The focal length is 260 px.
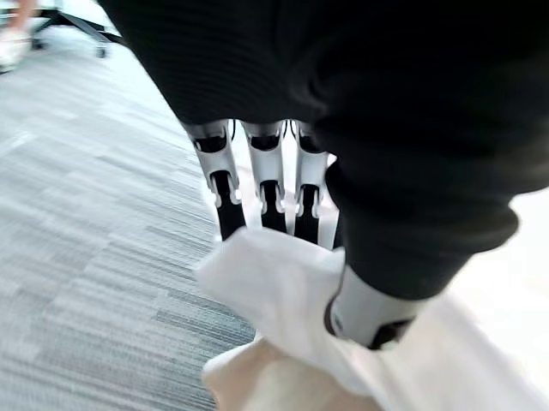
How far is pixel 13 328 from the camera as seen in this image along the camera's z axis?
1.811 ft

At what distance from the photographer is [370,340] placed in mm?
116

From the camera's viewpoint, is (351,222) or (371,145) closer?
(371,145)

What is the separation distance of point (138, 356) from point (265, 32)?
0.72m

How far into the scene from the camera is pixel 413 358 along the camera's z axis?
0.582 ft

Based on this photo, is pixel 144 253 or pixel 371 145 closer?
pixel 371 145

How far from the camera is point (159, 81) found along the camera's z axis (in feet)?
0.28

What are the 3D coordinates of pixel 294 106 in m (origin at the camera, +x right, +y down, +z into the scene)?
(0.004, -0.034, 0.082)

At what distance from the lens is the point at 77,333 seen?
590mm

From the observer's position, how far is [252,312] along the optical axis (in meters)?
0.15

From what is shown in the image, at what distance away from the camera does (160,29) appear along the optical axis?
70 millimetres

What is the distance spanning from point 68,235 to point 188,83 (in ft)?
2.91

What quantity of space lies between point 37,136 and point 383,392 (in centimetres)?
130.6

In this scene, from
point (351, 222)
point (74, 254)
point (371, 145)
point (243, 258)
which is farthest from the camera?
point (74, 254)

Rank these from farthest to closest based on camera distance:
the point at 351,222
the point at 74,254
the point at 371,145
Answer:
the point at 74,254 → the point at 351,222 → the point at 371,145

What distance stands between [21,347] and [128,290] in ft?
0.72

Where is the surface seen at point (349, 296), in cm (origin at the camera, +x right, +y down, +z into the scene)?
(2.9, 3.5, 11.0)

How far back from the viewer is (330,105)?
6.6 centimetres

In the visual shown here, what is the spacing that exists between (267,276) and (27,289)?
2.515ft

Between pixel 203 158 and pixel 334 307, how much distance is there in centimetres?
11.2

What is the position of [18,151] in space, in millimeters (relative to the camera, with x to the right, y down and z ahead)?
(-896, -210, 878)

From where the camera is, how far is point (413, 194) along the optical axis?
0.07m

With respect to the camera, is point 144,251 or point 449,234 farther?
point 144,251
